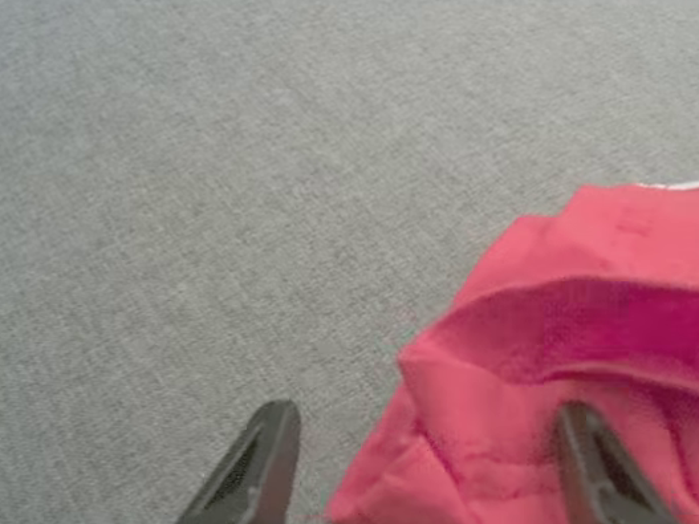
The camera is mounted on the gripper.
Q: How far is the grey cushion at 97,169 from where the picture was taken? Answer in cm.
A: I'd say 20.6 cm.
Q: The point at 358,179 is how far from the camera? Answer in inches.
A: Around 8.0 in.
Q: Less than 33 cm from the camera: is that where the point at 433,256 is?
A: yep
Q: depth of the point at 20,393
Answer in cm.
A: The camera is 16.4 cm from the point at 20,393.
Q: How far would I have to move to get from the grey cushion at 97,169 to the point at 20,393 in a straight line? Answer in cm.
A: My estimate is 7.2 cm.
